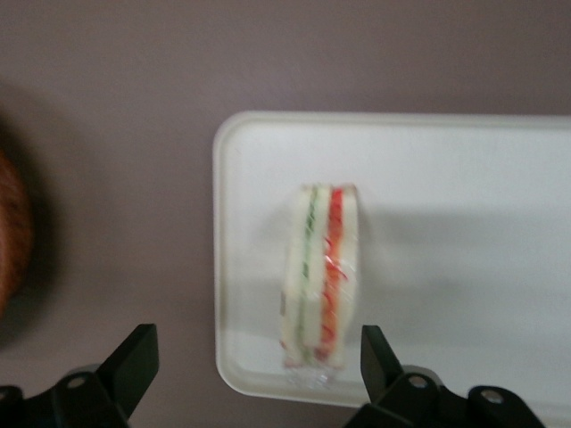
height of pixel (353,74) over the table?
0.0cm
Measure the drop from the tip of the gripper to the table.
15.6cm
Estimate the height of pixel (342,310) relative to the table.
7.6cm
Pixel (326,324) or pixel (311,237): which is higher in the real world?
Pixel (326,324)
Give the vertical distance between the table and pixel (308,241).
4.6cm
